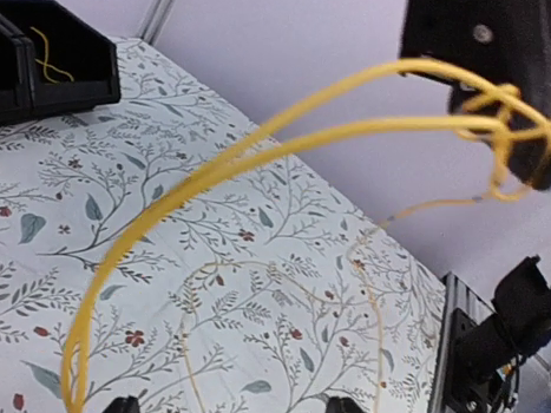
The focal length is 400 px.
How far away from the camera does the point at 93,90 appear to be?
0.38 metres

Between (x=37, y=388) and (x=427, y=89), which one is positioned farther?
(x=427, y=89)

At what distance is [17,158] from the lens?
0.978 feet

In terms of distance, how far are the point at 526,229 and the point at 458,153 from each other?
0.17m

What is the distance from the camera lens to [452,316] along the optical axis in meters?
0.52

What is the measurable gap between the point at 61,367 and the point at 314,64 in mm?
585

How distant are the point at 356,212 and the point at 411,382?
289 millimetres

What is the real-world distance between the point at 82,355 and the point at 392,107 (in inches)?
21.85

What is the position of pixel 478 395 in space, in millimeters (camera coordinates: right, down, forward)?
(234, 210, 384)

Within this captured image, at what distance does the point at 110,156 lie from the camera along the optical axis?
377mm

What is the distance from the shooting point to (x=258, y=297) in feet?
1.12

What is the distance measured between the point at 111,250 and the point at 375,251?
369 mm

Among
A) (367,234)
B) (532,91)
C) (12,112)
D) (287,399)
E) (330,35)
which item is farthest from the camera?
(330,35)

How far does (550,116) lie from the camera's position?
0.09 m

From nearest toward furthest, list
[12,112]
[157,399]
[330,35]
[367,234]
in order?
1. [157,399]
2. [12,112]
3. [367,234]
4. [330,35]

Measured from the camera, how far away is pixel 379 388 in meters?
0.34

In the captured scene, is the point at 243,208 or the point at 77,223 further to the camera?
the point at 243,208

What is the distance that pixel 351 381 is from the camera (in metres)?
0.32

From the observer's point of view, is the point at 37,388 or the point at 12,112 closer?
the point at 37,388

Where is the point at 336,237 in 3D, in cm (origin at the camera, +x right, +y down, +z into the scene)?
(7.8, 3.9, 50.8)

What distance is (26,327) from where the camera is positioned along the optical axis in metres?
0.20

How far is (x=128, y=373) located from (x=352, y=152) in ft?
1.75

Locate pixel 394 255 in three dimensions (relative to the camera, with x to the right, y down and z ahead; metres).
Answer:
(0.173, 0.070, 0.565)
